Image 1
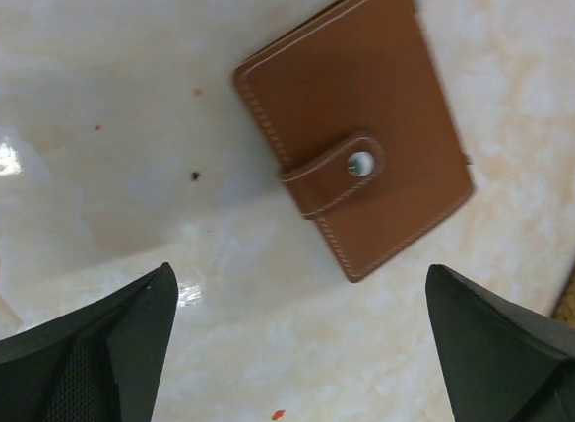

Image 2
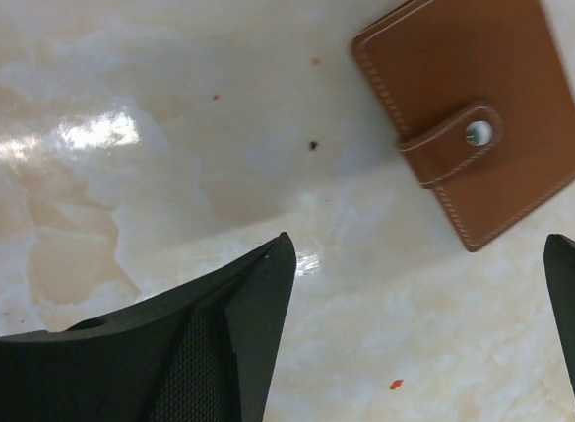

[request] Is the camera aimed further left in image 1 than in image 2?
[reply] no
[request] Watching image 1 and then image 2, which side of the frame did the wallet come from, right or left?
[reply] left
